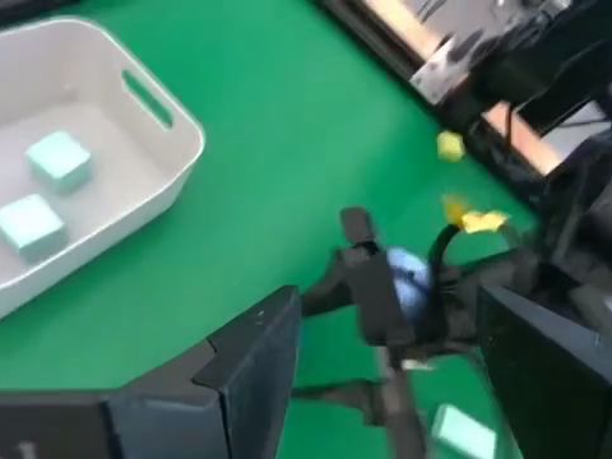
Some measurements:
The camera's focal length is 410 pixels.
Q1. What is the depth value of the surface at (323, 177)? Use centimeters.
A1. 45.3

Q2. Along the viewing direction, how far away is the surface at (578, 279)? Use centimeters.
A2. 20.7

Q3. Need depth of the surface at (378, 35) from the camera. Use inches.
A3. 23.1

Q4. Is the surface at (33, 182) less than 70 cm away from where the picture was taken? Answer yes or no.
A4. Yes

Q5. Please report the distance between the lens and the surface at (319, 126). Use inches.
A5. 19.0

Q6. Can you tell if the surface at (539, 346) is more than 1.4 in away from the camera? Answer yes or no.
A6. Yes

